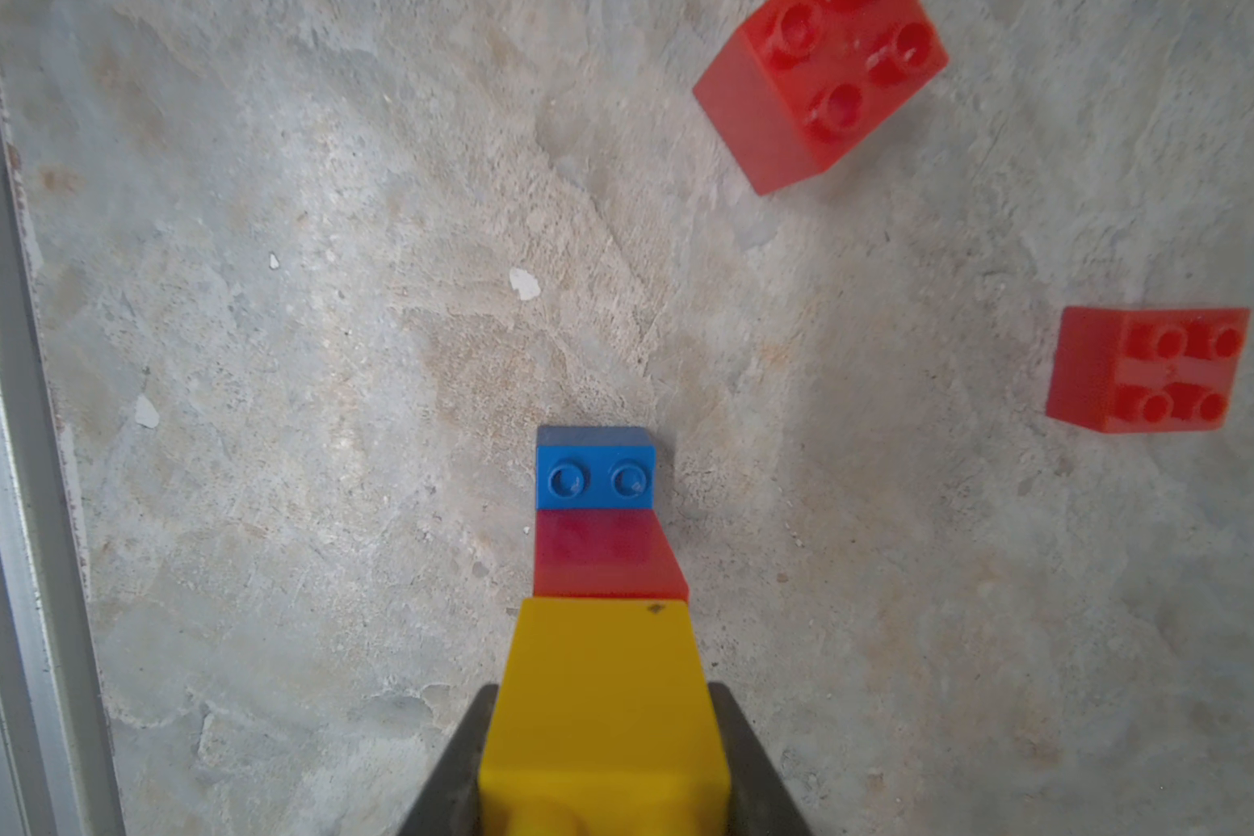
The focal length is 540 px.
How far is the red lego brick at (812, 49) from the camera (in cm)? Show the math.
Physical size ≈ 3.2 cm
Opposite edges: (769, 1), (879, 124)
Size in pixels = √((879 - 769)² + (124 - 1)²) = 165 px
Depth = focal length · physical size / size in pixels = 540 · 3.2 / 165 = 10.5 cm
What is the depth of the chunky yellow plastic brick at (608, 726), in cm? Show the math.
Physical size ≈ 3.0 cm
Opposite edges: (490, 726), (716, 726)
Size in pixels = 716 - 490 = 226 px
Depth = focal length · physical size / size in pixels = 540 · 3.0 / 226 = 7.2 cm
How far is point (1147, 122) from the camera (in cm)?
15.2
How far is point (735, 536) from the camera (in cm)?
17.1
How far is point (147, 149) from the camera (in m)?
0.139
